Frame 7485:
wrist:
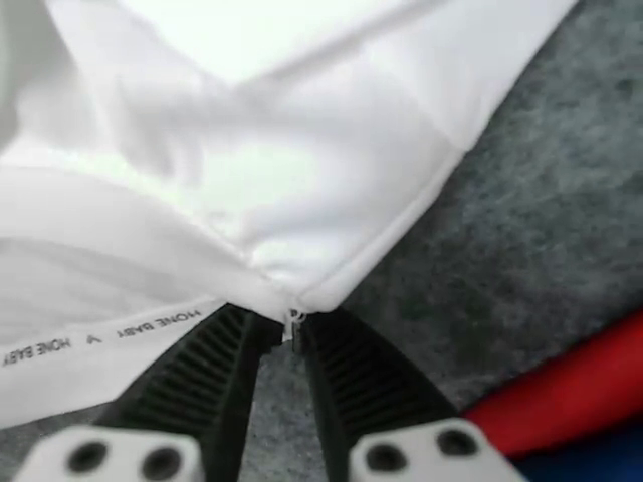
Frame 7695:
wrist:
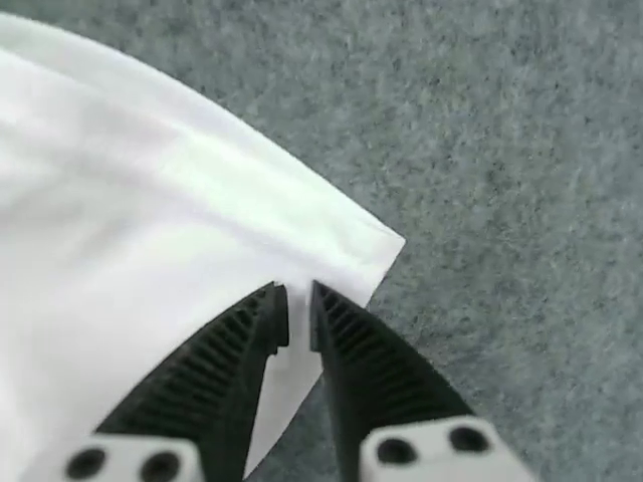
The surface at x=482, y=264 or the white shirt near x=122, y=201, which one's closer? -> white shirt near x=122, y=201
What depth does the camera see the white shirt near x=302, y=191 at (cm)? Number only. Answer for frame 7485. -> 9.3
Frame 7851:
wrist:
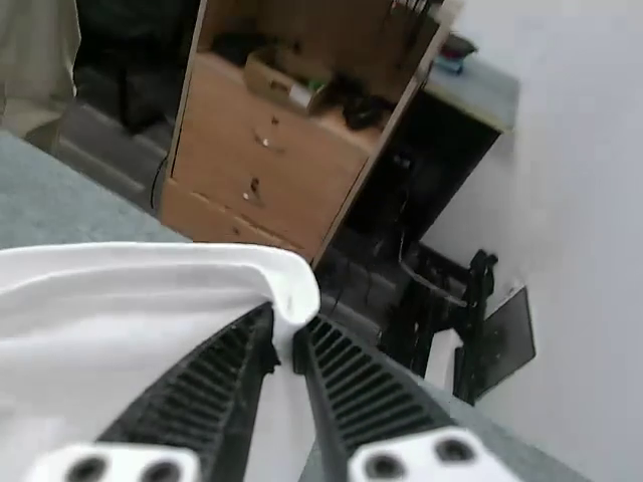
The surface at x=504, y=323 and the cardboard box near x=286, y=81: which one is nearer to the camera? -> cardboard box near x=286, y=81
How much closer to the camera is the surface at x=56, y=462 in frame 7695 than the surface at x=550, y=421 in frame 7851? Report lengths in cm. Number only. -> 77.9
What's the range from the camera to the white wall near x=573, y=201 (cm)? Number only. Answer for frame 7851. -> 114.7
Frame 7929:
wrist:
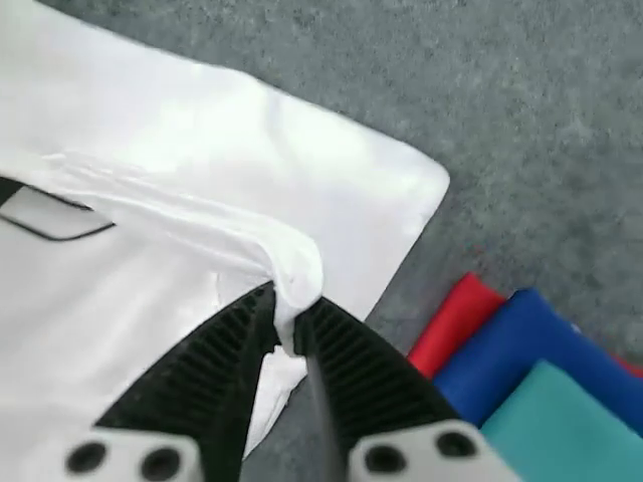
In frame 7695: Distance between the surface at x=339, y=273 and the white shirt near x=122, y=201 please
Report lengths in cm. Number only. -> 6.0
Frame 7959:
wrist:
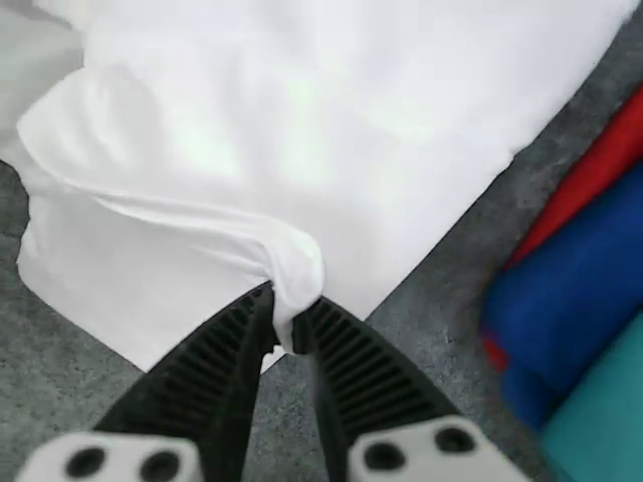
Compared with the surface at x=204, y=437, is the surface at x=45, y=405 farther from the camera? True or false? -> True.
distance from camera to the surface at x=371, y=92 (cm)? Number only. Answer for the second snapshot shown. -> 12.0
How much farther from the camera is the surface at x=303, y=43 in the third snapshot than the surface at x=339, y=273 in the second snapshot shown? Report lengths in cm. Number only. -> 100.9
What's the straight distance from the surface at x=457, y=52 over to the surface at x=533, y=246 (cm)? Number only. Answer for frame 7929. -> 11.1
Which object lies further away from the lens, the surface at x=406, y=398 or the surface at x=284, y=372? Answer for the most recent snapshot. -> surface at x=284, y=372
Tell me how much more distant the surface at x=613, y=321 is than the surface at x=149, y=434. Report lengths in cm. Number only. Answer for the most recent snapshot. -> 7.7
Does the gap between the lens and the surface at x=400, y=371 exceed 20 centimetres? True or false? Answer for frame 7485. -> False.
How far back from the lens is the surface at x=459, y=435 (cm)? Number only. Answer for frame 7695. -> 7.8
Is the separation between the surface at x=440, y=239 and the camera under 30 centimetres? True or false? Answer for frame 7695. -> True.
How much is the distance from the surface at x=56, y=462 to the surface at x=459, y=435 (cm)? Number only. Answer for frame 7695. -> 6.5
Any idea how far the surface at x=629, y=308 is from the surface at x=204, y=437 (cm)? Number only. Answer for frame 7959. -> 14.5
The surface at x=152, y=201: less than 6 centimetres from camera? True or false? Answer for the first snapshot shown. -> False.
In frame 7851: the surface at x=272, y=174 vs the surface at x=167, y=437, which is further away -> surface at x=272, y=174
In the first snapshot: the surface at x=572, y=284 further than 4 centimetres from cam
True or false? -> True.
